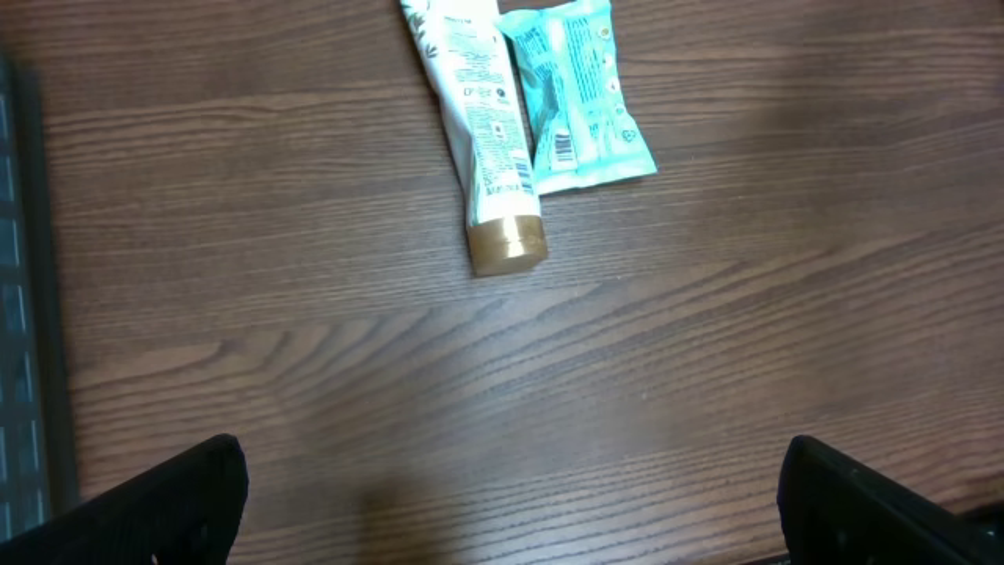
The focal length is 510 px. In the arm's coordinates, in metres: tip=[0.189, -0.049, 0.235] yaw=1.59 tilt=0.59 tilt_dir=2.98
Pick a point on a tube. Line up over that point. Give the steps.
Tube: pixel (499, 157)
Going straight down, the gripper lands at: (457, 377)
Gap right in the picture ≈ 0.022 m
Gap up in the picture ≈ 0.136 m
Picture right, in the arm's axes = (cos(yaw), sin(yaw)) = (cos(1.59), sin(1.59)) = (-0.019, 1.000)
Picture up, in the arm's axes = (-sin(yaw), cos(yaw)) = (-1.000, -0.019)
Move = gap right × picture right + gap up × picture up = 0.022 × (-0.019, 1.000) + 0.136 × (-1.000, -0.019) = (-0.136, 0.019) m
New position = tip + move = (0.189, -0.049) + (-0.136, 0.019) = (0.053, -0.030) m
Distance to move = √((-0.136)² + 0.019²) = 0.137 m
Lined up before moving (within 0.02 m)? 0.137 ≥ 0.02, so no
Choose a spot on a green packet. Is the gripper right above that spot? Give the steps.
Green packet: pixel (593, 151)
Going straight down, the gripper lands at: (457, 377)
Gap right in the picture ≈ 0.087 m
Gap up in the picture ≈ 0.150 m
Picture right, in the arm's axes = (cos(yaw), sin(yaw)) = (cos(1.59), sin(1.59)) = (-0.019, 1.000)
Picture up, in the arm's axes = (-sin(yaw), cos(yaw)) = (-1.000, -0.019)
Move = gap right × picture right + gap up × picture up = 0.087 × (-0.019, 1.000) + 0.150 × (-1.000, -0.019) = (-0.152, 0.084) m
New position = tip + move = (0.189, -0.049) + (-0.152, 0.084) = (0.037, 0.035) m
Distance to move = √((-0.152)² + 0.084²) = 0.174 m
Lined up (within 0.02 m)? 0.174 ≥ 0.02, so no
